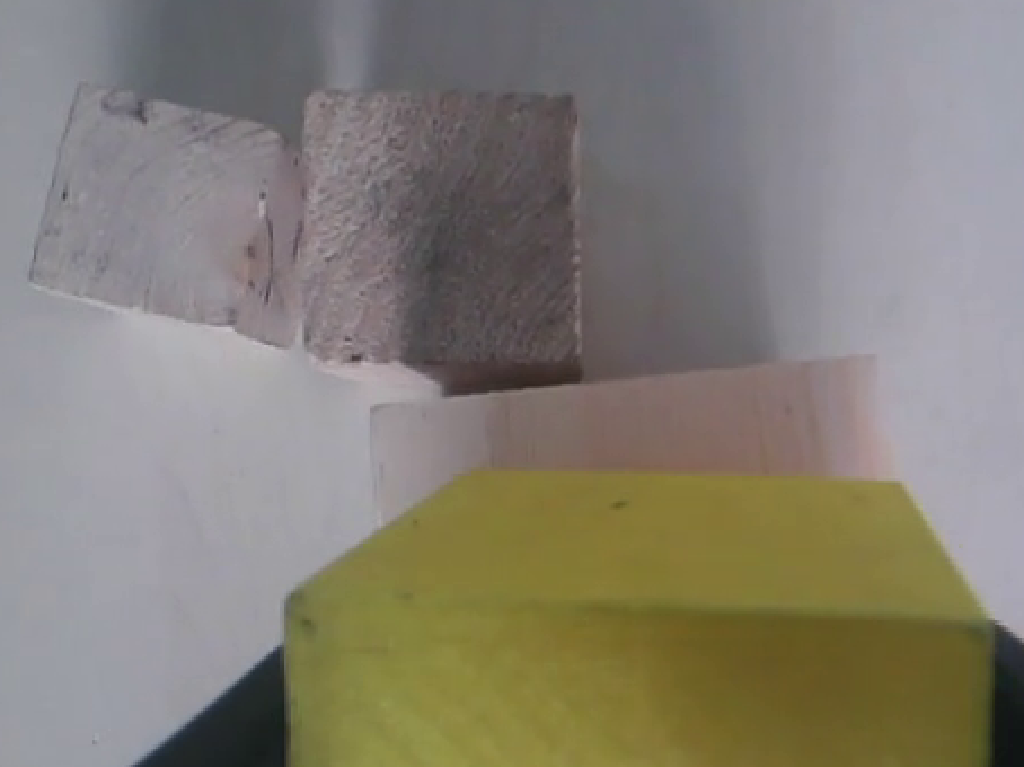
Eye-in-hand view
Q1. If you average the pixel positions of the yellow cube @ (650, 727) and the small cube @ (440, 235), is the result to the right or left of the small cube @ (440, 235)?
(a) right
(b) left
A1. a

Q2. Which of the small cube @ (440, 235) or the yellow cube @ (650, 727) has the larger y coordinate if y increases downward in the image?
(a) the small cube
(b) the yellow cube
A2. b

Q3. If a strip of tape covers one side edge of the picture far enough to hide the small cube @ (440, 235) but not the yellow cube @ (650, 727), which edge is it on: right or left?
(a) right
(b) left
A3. b

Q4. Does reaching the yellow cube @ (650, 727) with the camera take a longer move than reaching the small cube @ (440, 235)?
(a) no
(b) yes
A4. a

